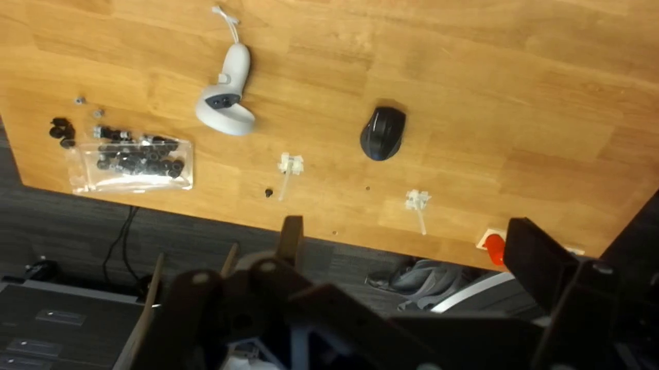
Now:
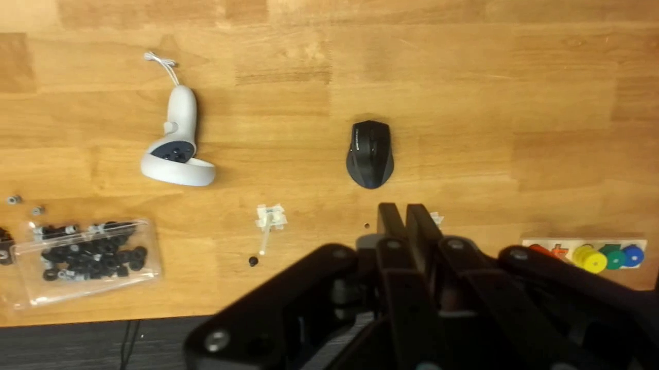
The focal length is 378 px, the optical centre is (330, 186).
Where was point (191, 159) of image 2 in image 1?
[235, 104]
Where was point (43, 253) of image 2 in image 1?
[99, 148]
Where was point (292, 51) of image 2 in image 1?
[344, 35]
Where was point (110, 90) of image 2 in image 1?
[175, 29]
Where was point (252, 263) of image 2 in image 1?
[268, 193]
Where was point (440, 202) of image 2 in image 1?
[432, 185]
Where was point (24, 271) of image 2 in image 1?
[83, 159]
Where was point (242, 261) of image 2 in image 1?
[260, 190]
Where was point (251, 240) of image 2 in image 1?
[270, 176]
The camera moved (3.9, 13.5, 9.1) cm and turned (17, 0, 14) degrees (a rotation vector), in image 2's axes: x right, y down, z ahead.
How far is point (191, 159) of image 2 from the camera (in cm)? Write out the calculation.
Same point in image 1: (235, 104)
Lens distortion: small
Without the rotation = (235, 104) rotated by (-17, 0, -14) degrees = (233, 241)
Disparity in y = 241 - 159 = 82 px
Pixels from centre = 241 - 186 = 55 px
Depth = (focal length * move down - pixels from centre * move ahead) / disparity = (378 * 13.5 - 55 * 9.1) / 82 = (5103 - 500.5) / 82 = 4602.5 / 82 = 56.1 cm
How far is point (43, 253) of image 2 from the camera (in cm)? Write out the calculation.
Same point in image 1: (99, 148)
Lens distortion: small
Without the rotation = (99, 148) rotated by (-17, 0, -14) degrees = (102, 320)
Disparity in y = 320 - 253 = 67 px
Pixels from centre = 320 - 186 = 134 px
Depth = (focal length * move down - pixels from centre * move ahead) / disparity = (378 * 13.5 - 134 * 9.1) / 67 = (5103 - 1219.4) / 67 = 3883.6 / 67 = 58.0 cm
